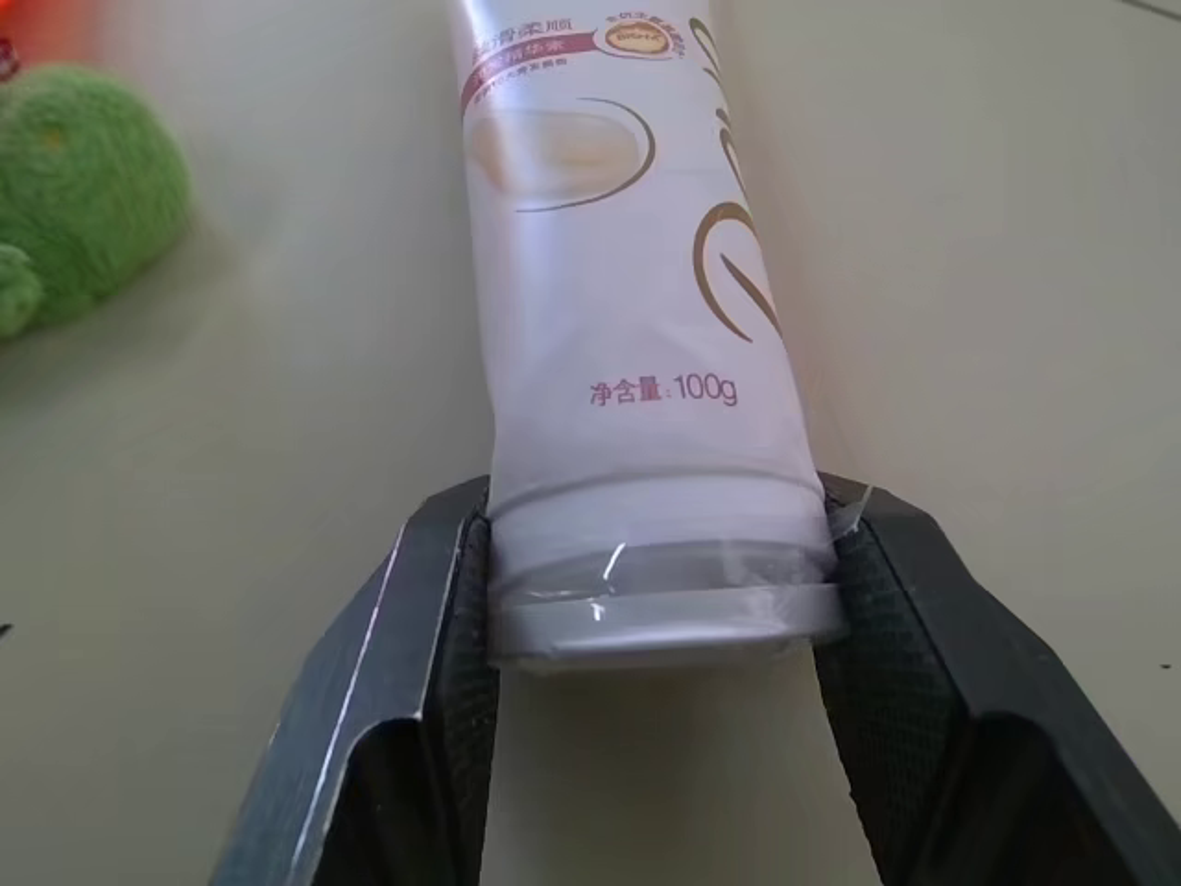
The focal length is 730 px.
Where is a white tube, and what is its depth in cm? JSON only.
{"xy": [635, 314], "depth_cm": 8.8}
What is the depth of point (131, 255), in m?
0.124
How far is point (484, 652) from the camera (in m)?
0.075
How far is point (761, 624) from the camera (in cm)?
7.0
